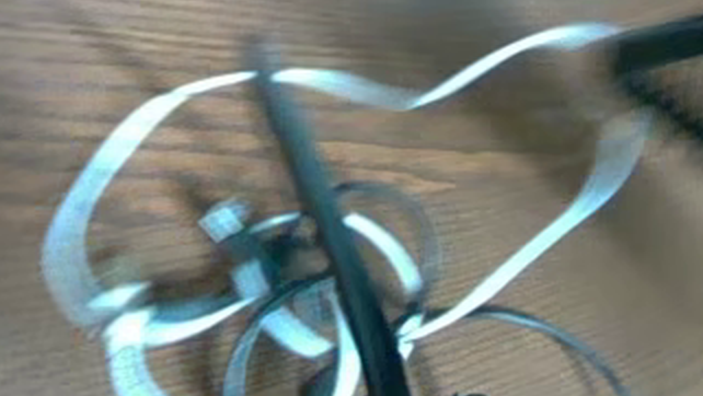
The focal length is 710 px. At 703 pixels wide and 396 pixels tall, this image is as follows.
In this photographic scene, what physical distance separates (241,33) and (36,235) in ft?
0.474

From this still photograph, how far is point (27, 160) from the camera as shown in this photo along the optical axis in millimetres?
286

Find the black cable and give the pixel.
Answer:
[307,184]

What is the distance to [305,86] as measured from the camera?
0.377 m

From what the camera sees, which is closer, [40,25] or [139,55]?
[40,25]

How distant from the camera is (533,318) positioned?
0.411 m

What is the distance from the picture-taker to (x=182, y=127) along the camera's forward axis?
1.079ft

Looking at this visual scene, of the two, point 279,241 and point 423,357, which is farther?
point 423,357

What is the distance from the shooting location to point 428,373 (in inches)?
14.00

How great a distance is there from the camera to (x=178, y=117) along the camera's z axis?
32.9cm

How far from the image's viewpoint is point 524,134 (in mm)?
468

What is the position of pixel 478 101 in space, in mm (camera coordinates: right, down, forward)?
(83, -62, 453)

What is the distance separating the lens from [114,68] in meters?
0.320

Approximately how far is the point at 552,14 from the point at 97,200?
38.6cm

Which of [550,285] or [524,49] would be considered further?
[524,49]

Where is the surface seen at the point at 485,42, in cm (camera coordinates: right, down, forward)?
(9.2, -10.7, 48.0)

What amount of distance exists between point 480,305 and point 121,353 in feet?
0.636

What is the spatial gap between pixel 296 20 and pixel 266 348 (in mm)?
178
